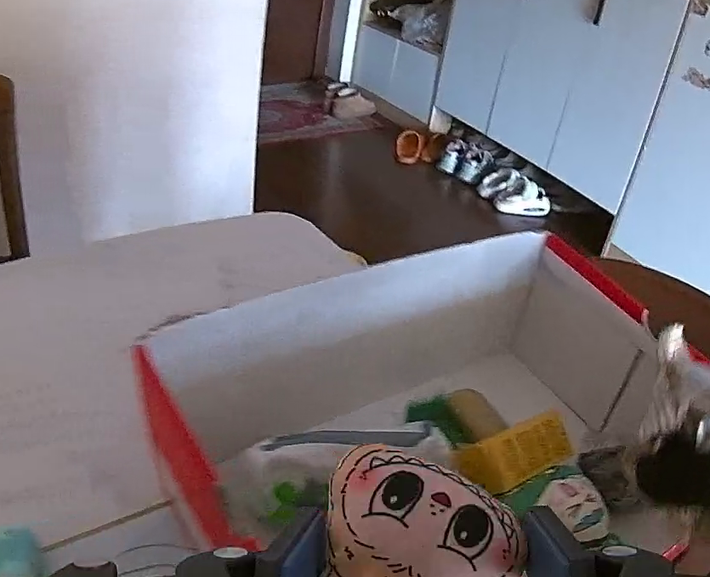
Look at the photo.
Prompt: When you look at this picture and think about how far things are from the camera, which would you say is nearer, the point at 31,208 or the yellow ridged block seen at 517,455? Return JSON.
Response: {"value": "yellow ridged block seen at 517,455"}

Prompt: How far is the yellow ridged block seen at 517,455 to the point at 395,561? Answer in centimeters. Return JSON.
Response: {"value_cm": 22.6}

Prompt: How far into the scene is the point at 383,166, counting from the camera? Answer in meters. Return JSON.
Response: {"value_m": 2.490}

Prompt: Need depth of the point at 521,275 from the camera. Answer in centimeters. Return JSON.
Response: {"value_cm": 42.4}

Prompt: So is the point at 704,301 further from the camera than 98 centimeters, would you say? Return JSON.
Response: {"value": false}

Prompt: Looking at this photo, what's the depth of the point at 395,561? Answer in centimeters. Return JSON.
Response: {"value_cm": 12.8}

